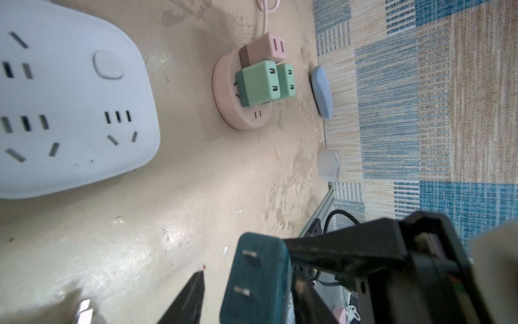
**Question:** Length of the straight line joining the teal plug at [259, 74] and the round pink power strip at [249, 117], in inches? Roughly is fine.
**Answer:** Close to 2in.

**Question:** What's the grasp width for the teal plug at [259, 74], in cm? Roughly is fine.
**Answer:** Somewhere near 4cm.

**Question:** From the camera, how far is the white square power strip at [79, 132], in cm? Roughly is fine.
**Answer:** Somewhere near 11cm.

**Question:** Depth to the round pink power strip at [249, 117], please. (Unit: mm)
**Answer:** Close to 243mm.

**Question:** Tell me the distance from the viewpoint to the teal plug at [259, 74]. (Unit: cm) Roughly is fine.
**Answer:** 20cm, roughly.

